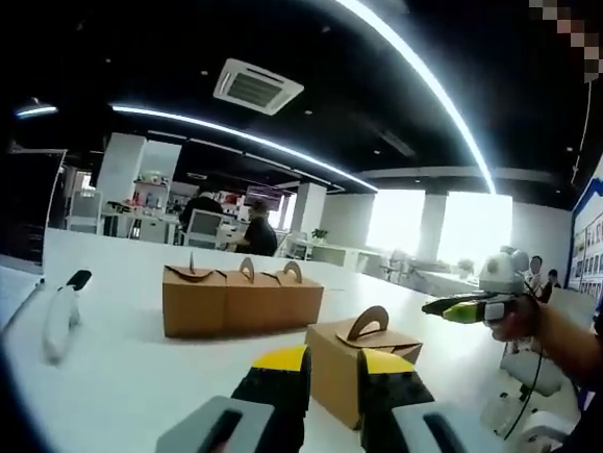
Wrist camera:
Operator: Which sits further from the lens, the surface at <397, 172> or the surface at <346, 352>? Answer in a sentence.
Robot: My answer is the surface at <397, 172>.
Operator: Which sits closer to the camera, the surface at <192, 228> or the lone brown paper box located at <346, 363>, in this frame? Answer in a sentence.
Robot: The lone brown paper box located at <346, 363> is nearer the lens.
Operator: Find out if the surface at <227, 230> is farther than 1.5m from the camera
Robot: yes
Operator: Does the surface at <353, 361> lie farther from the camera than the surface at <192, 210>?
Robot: no
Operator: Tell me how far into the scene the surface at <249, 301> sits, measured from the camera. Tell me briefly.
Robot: 0.32m, roughly.
